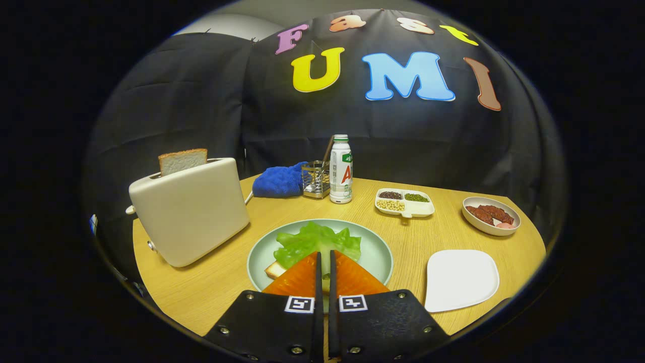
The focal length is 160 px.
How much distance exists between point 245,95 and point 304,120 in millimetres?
543

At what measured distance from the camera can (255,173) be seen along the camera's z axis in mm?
983

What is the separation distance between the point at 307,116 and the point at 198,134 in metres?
0.647

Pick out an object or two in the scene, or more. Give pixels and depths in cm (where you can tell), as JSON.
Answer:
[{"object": "leafy greens", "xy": [315, 242]}, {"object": "worktop", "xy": [227, 282], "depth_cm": 15.2}, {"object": "toaster", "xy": [189, 212]}, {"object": "green plate", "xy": [375, 252], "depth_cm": 21.7}, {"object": "bread", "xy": [274, 269], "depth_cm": 16.8}]

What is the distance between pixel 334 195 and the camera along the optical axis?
1.470 ft

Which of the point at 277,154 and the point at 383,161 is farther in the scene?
the point at 277,154

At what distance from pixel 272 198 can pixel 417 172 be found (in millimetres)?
533

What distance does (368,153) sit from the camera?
62.7 cm

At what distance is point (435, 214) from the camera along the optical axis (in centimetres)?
34.5

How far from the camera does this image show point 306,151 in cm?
76.7

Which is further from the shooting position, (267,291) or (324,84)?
(324,84)

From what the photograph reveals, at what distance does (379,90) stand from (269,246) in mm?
682

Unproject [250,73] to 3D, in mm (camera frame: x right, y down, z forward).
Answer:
(-516, -854, 739)

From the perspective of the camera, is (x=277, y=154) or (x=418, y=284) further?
(x=277, y=154)

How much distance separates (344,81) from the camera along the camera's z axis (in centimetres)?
57.0

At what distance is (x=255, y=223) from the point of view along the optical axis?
33.1cm

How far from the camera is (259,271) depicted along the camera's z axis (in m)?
0.171

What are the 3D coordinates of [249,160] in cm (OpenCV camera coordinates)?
(-50.8, -17.9, 97.0)
